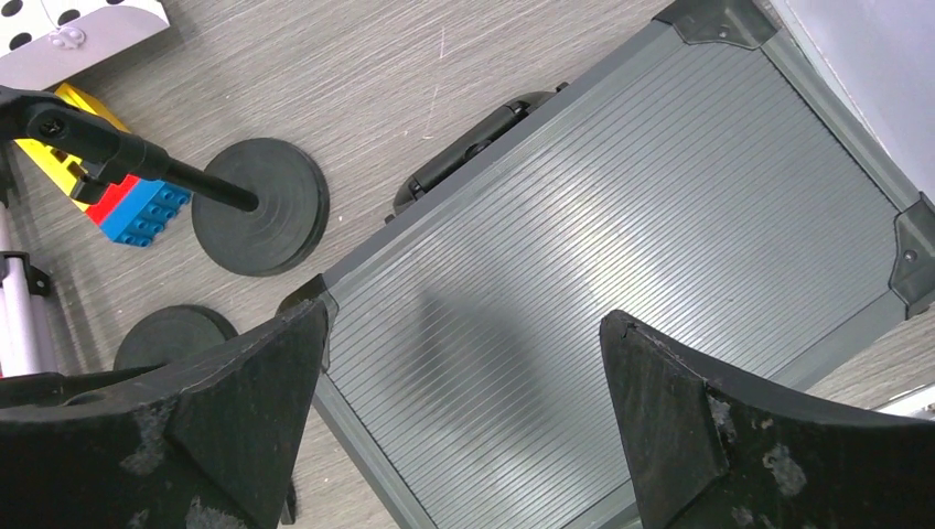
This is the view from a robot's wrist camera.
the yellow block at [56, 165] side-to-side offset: 0.34 m to the left
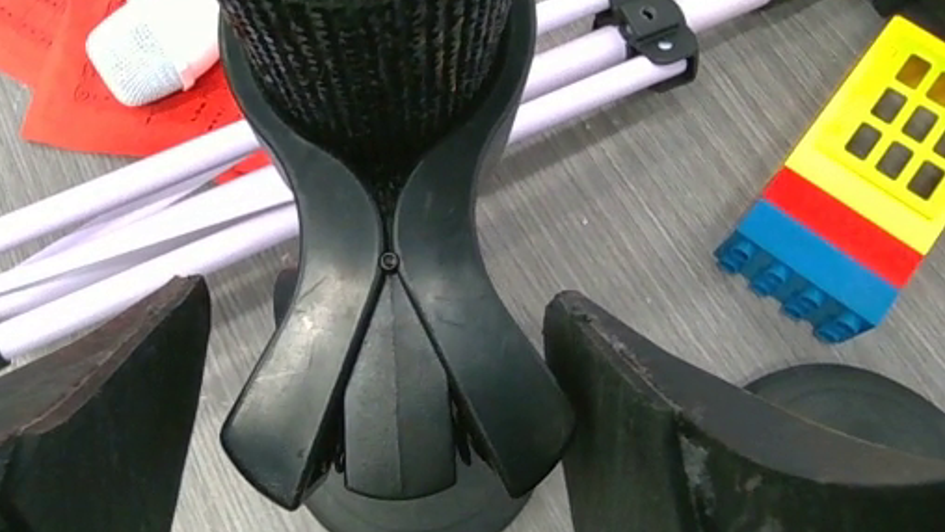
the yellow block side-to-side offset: 0.23 m to the right
